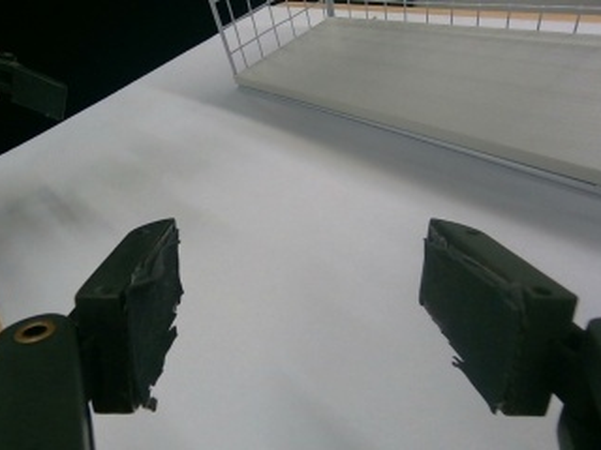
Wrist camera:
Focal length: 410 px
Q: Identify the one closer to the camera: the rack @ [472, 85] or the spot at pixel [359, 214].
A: The spot at pixel [359, 214]
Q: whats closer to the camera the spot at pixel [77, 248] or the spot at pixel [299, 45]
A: The spot at pixel [77, 248]
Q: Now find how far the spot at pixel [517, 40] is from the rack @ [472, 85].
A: 0.074 m
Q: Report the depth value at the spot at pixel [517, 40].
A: 0.351 m
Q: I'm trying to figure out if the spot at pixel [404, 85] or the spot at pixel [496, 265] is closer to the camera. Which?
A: The spot at pixel [496, 265]
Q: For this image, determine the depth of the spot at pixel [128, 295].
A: 0.067 m
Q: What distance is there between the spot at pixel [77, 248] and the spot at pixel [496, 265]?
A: 0.312 m
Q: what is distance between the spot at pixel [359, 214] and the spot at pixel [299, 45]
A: 0.267 m
